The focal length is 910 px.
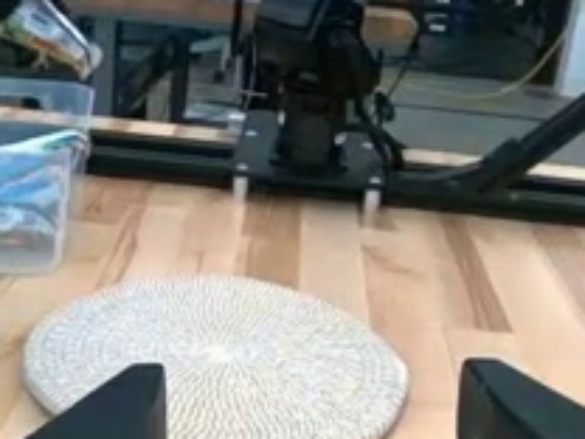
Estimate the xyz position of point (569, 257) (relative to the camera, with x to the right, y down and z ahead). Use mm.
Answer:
(207, 29, 696)

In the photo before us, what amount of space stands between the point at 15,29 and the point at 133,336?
245 mm

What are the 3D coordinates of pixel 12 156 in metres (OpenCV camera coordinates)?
(-0.190, -0.043, 0.607)

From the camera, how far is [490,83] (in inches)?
163.43

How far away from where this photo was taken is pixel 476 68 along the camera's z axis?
413.3 cm

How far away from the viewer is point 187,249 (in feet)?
2.074

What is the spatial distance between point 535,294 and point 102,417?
568 millimetres

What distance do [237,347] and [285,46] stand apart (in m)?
0.302

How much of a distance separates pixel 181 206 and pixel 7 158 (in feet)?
0.487

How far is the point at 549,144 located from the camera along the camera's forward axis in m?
0.757

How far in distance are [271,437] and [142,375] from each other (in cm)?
32.3

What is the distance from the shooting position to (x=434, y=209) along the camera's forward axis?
0.770 meters

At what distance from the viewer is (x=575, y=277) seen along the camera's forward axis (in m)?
0.659

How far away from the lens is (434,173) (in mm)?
801

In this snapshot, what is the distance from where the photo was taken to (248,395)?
44.5 cm

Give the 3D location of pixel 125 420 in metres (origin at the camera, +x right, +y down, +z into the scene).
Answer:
(-0.016, 0.019, 0.086)

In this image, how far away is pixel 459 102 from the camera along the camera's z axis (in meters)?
3.977

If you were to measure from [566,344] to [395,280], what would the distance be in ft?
0.394
